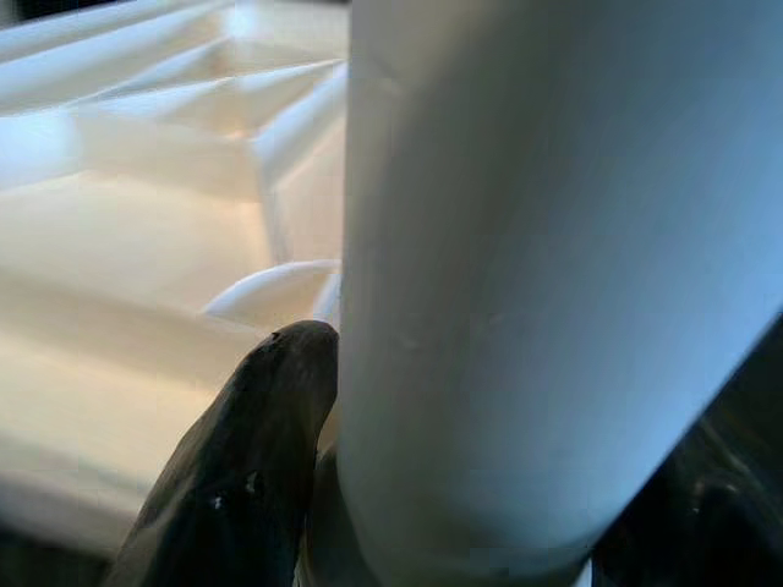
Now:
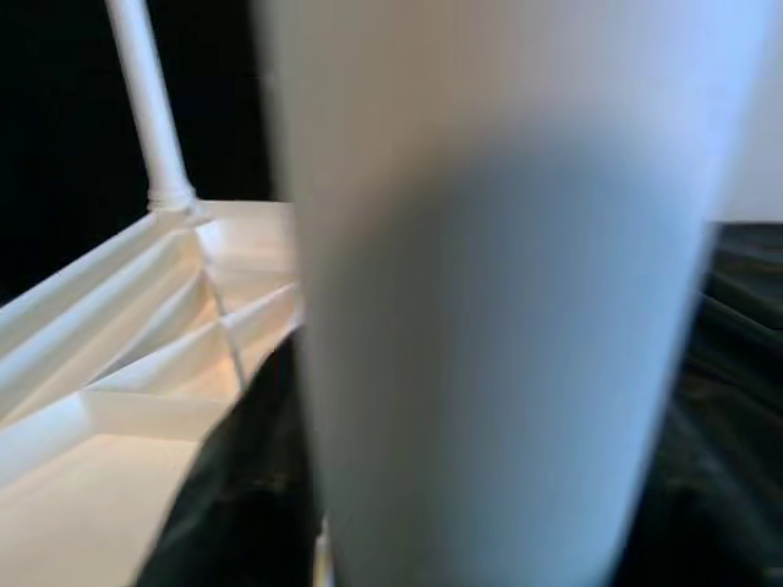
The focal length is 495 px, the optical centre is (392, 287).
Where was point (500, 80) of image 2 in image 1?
out of view
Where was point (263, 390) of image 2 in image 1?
on the gripper
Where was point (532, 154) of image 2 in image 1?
out of view
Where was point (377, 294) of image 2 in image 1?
out of view
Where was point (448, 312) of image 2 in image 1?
out of view
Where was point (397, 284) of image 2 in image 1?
out of view
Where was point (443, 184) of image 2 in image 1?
out of view
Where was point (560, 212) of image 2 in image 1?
out of view
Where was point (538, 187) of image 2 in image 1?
out of view
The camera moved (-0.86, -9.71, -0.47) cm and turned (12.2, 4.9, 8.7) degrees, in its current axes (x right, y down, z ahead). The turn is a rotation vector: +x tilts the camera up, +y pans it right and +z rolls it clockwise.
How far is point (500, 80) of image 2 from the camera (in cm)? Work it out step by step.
In image 1: out of view, so can't triangulate
Estimated depth ≈ 5.0 cm
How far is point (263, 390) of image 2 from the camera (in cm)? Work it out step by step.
In image 1: it moves with the camera, so can't triangulate
Estimated depth ≈ 7.0 cm
